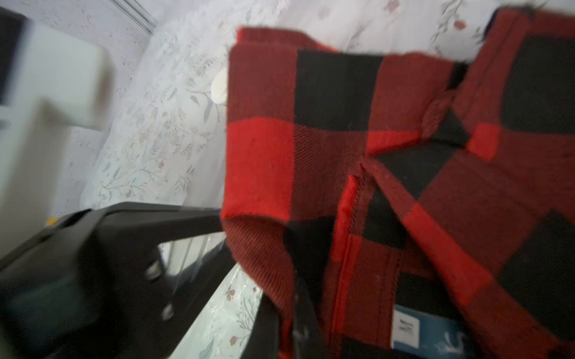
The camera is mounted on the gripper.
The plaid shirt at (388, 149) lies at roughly 110 millimeters from the camera.
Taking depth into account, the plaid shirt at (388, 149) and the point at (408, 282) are 67 millimeters apart.
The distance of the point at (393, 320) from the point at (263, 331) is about 76 millimeters.
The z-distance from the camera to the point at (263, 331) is 65 millimeters.
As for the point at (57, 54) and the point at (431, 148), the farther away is the point at (431, 148).
